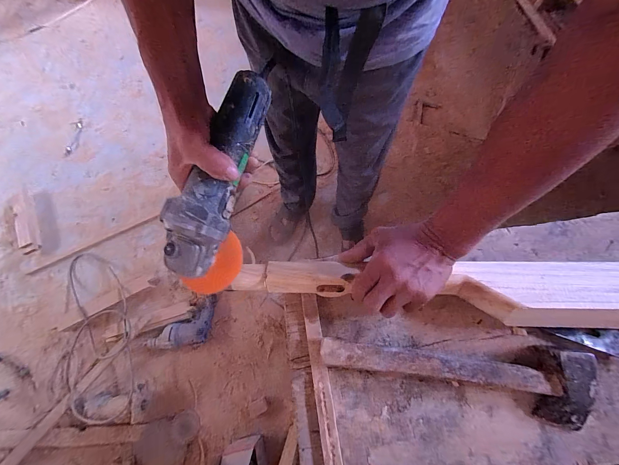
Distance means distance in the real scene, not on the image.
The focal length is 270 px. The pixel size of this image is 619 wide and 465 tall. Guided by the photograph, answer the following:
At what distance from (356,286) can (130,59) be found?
2.181 m

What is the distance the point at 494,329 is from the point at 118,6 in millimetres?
2751

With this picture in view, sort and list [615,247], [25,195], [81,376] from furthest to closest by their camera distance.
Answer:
1. [25,195]
2. [81,376]
3. [615,247]

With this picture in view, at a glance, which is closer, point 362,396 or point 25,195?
point 362,396

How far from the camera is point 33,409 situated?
0.976 meters

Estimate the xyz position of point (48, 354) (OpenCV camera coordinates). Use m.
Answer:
(-1.029, 0.481, 1.056)

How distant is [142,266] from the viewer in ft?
3.811

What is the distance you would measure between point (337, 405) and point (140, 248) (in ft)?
3.828

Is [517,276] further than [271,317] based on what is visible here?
No

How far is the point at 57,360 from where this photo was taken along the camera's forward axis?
1043 millimetres

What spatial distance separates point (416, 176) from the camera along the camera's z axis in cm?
124.5

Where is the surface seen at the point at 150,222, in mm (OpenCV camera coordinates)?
(-745, -48, 1258)

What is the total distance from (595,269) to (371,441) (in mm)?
370

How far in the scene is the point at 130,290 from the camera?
1104 millimetres

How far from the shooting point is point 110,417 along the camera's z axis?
0.907 m

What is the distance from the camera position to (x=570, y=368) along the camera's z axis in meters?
0.316

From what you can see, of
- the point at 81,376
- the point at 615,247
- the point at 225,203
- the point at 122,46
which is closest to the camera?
the point at 225,203

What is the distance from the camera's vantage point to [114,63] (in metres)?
1.711

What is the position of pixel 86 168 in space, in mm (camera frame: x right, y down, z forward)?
(-1156, -333, 1387)

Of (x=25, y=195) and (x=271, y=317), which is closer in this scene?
(x=271, y=317)

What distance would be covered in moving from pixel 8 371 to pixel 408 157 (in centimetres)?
188.5

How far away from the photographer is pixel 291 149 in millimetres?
894

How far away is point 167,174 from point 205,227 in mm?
1254
